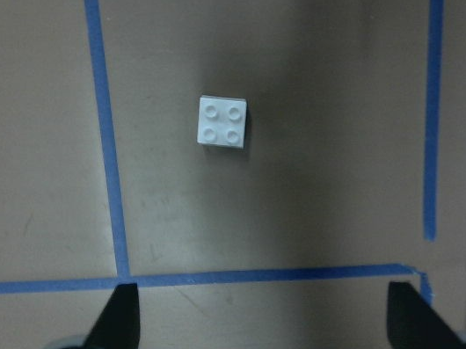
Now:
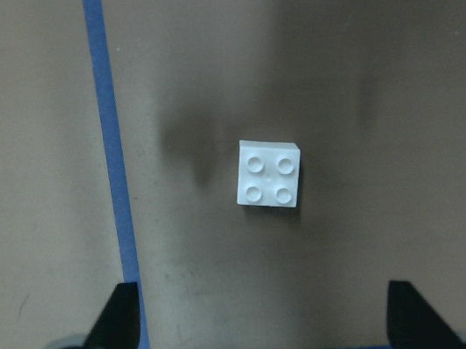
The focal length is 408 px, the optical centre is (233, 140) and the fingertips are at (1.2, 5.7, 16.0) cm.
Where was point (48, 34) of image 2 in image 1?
[53, 4]
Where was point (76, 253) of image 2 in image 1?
[72, 182]
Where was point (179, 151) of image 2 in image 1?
[155, 101]
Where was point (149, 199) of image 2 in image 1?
[131, 140]
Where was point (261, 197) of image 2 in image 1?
[215, 137]
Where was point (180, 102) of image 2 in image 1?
[156, 62]
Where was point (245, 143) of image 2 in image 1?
[205, 96]
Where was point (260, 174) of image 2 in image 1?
[215, 120]
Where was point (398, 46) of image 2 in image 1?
[326, 25]
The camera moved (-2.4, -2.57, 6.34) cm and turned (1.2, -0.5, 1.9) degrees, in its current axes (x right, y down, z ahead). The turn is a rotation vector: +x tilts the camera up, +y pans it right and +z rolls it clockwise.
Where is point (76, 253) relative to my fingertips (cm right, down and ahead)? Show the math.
In image 1: (72, 182)
Lens distortion: small
Corrected for the turn = (72, 182) rotated by (-1.2, 0.5, -1.9) degrees = (77, 196)
Shift in y = 196 - 253 = -57 px
Pixels from centre = 196 - 140 = 56 px
Depth = (focal length * move down - pixels from centre * move ahead) / shift = (408 * (-2.57) - 56 * 6.34) / (-57) = (-1048.56 - 355.04) / (-57) = -1403.6 / (-57) = 24.6 cm
Right of the camera = (x - centre x) * depth / focal length = (76 - 233) * 24.6 / 408 = -9.5 cm
Down from the camera = (y - centre y) * depth / focal length = (253 - 140) * 24.6 / 408 = 6.8 cm
From the fingertips = (right, down, depth) - fingertips = (-9.5, 6.8, 24.6) - (1.2, 5.7, 16.0) = (-10.7, 1.1, 8.6) cm
Between the fingers? no
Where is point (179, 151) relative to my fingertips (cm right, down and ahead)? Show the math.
In image 1: (155, 101)
Lens distortion: small
Corrected for the turn = (155, 101) rotated by (-1.2, 0.5, -1.9) degrees = (158, 112)
Shift in y = 112 - 151 = -39 px
Pixels from centre = 112 - 140 = -28 px
Depth = (focal length * move down - pixels from centre * move ahead) / shift = (408 * (-2.57) - (-28) * 6.34) / (-39) = (-1048.56 - (-177.52)) / (-39) = -871.04 / (-39) = 22.3 cm
Right of the camera = (x - centre x) * depth / focal length = (179 - 233) * 22.3 / 408 = -3.0 cm
Down from the camera = (y - centre y) * depth / focal length = (151 - 140) * 22.3 / 408 = 0.6 cm
From the fingertips = (right, down, depth) - fingertips = (-3.0, 0.6, 22.3) - (1.2, 5.7, 16.0) = (-4.2, -5.1, 6.3) cm
Between the fingers? no
